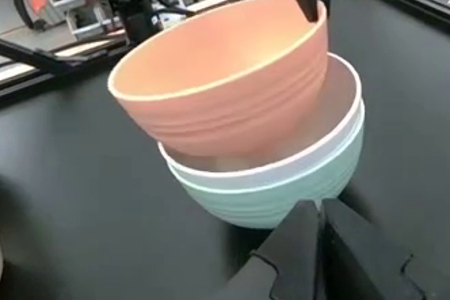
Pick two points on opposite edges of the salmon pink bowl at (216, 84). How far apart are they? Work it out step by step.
Physical span ≈ 12.3 cm
Opposite edges: (130, 115), (327, 50)
Span in the image = √((327 - 130)² + (115 - 50)²) = 207 px
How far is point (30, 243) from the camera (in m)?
0.395
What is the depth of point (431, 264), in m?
0.280
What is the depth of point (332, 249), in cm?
8.8
